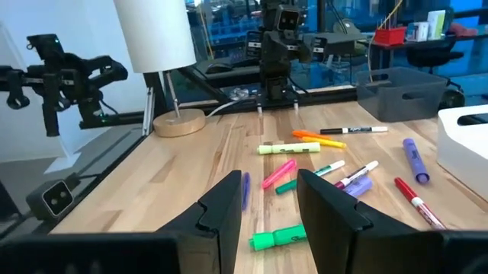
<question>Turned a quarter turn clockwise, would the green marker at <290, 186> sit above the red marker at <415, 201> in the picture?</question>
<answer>yes</answer>
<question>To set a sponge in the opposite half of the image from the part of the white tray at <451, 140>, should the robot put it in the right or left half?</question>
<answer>left</answer>
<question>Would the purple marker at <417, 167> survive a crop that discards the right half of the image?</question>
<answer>no</answer>
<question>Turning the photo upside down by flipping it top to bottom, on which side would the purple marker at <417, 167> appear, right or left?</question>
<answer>right</answer>
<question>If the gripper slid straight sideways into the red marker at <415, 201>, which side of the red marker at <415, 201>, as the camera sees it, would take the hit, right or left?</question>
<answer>left</answer>
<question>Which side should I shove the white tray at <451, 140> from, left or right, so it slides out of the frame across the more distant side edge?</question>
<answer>right</answer>
